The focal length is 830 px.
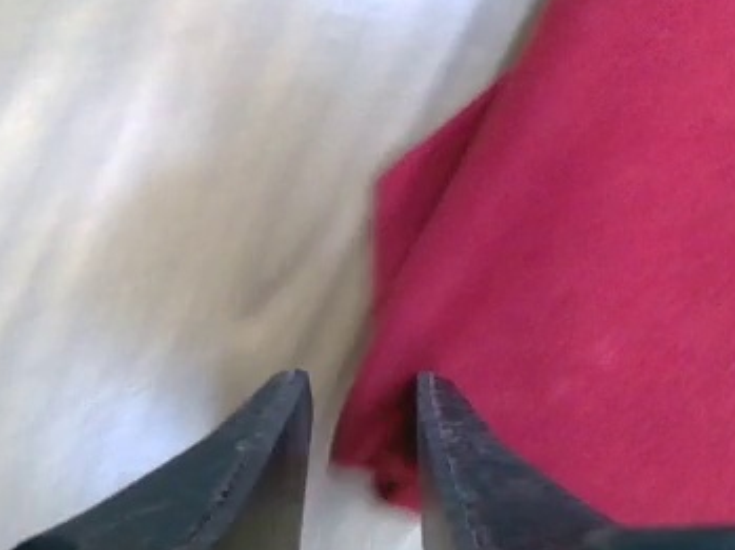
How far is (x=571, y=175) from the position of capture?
160 millimetres

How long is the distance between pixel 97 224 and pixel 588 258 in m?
0.10

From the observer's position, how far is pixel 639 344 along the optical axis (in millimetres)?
165

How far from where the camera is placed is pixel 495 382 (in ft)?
0.53

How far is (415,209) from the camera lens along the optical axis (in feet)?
0.53

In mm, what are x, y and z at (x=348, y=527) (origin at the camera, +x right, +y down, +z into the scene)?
(-4, 53, 172)

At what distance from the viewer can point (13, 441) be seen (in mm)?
163

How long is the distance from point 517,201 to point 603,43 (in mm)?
34

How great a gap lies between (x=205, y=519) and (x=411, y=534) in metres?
0.10

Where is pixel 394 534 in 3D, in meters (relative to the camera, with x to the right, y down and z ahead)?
(0.006, 0.055, 0.174)

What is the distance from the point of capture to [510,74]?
15.7 centimetres

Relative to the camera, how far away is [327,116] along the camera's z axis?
0.517 ft

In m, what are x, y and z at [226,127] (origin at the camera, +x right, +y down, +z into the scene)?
(-0.026, -0.028, 0.156)

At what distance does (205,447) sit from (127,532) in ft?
0.09

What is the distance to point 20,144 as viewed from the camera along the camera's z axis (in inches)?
6.05

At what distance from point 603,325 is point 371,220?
51 millimetres

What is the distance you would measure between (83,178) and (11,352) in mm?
37

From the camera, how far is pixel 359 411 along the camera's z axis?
16.1 centimetres
